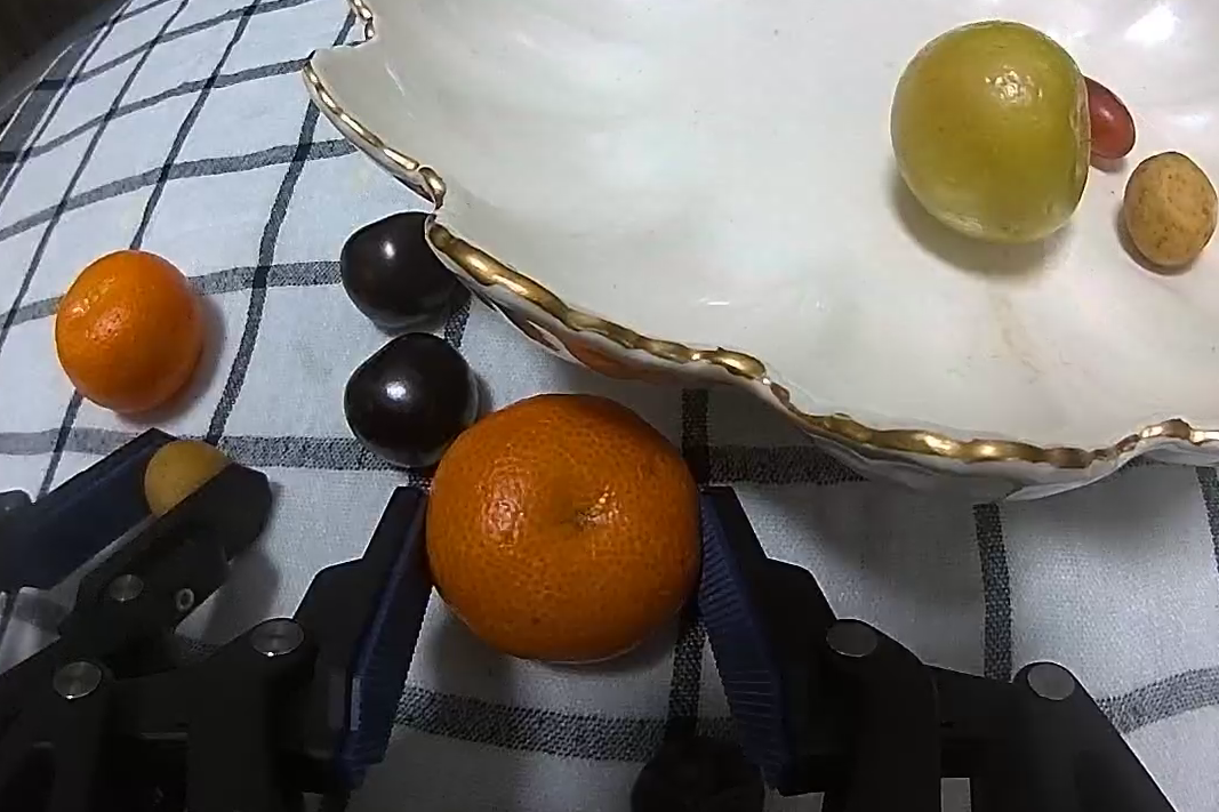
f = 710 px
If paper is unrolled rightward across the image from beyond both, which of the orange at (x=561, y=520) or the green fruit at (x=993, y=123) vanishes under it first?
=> the orange
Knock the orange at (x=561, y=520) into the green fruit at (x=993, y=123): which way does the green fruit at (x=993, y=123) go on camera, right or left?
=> right
